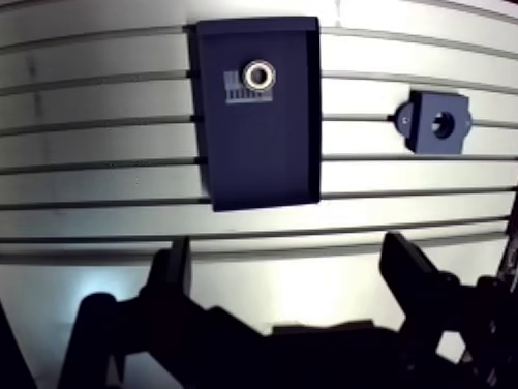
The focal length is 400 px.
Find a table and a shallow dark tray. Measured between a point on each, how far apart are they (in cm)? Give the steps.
Table: at (71, 135), depth ~ 43.5 cm
Shallow dark tray: at (263, 166), depth ~ 45.3 cm
Offset in the image plane ~ 22.4 cm
Depth offset = 45.3 - 43.5 = 1.8 cm
Straight-line distance = sqrt(offset in the image plane**2 + depth offset**2) = sqrt(22.4**2 + 1.8**2) = 22.5 cm
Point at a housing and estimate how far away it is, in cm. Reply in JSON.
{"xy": [434, 122], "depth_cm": 44.5}
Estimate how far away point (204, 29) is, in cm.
36.8
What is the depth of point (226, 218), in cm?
48.6
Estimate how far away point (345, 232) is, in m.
0.507
